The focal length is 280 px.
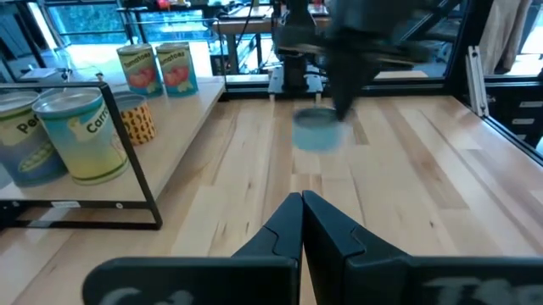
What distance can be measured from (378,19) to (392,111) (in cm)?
35.8

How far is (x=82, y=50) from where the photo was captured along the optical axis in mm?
3828

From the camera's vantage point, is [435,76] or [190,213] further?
[435,76]

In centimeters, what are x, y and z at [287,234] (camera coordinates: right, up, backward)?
(0.3, -2.0, -6.9)

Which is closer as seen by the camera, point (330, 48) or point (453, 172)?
point (330, 48)

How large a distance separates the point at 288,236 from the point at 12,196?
41.0 cm

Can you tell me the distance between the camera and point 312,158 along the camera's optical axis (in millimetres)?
447

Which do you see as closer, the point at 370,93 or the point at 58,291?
the point at 58,291

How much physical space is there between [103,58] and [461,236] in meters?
4.39

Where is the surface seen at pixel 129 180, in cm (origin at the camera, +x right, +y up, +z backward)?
(-18.1, -3.2, -34.2)

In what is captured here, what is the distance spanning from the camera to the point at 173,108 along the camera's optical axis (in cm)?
52.5

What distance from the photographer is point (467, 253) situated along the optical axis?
11.32 inches

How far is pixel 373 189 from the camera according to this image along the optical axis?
0.38 m

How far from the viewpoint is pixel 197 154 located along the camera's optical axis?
1.544ft

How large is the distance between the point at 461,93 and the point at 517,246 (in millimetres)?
440

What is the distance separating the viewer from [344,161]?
1.431ft

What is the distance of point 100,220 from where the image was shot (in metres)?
0.35
